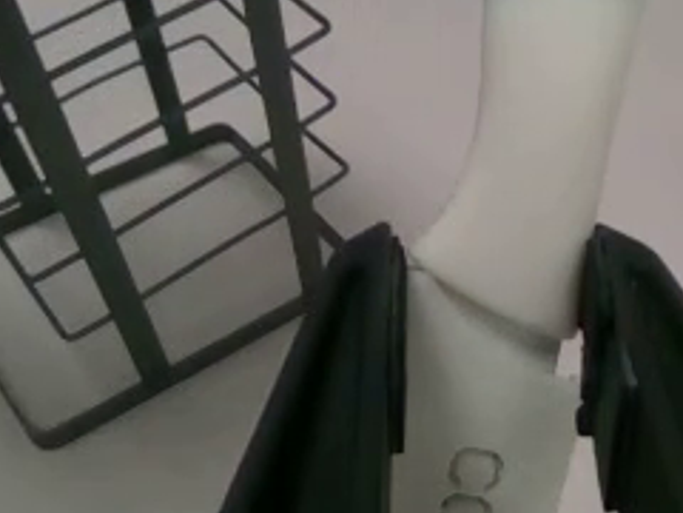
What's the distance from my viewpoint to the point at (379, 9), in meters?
~0.517 m.
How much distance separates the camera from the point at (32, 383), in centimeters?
~37.6 cm.
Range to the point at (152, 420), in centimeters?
~36.4 cm.
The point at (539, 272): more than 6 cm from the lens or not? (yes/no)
Yes.
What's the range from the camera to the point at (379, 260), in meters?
~0.110 m.
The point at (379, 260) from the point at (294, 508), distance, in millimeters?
~36 mm.
